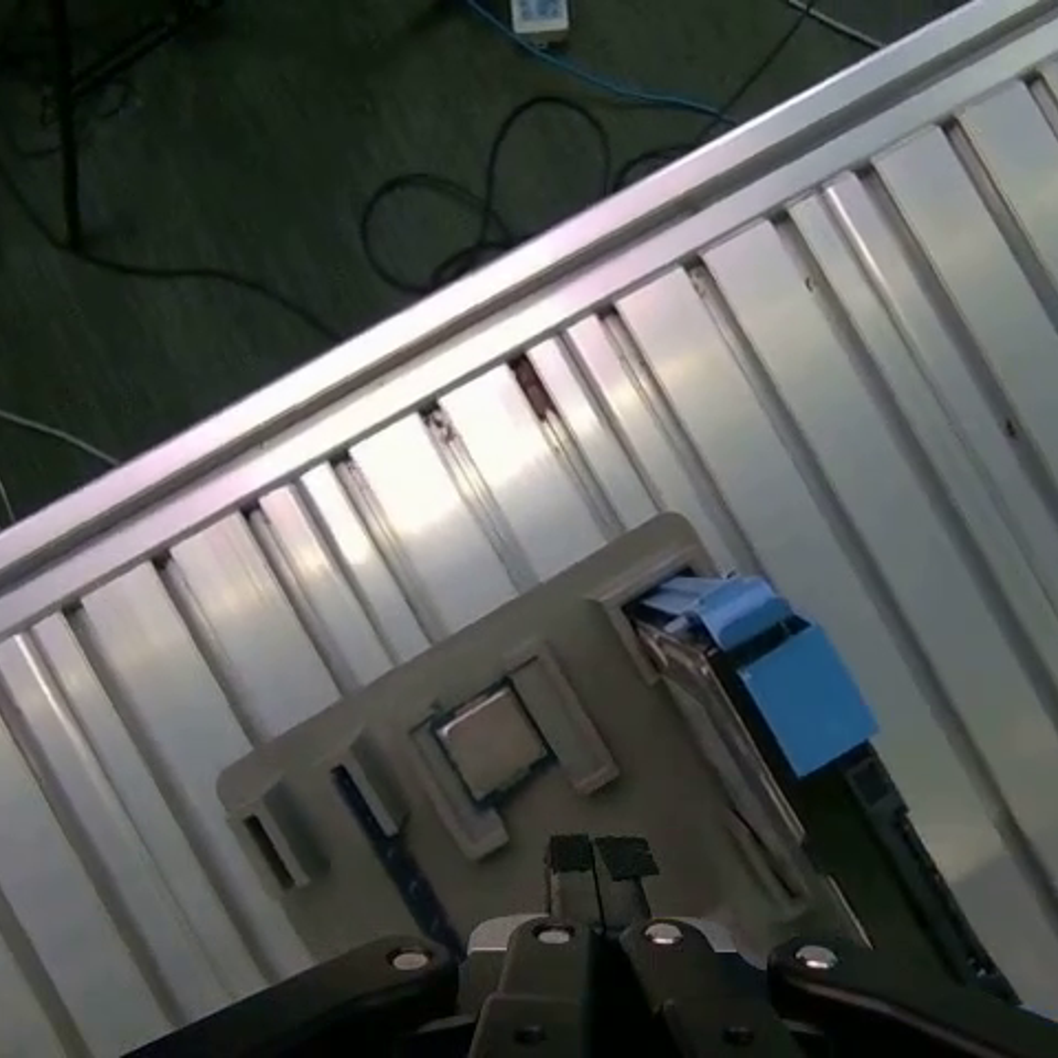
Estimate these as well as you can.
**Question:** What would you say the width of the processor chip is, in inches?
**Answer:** Maybe 1.3 inches.

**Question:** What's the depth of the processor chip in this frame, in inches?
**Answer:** Somewhere near 12.7 inches.

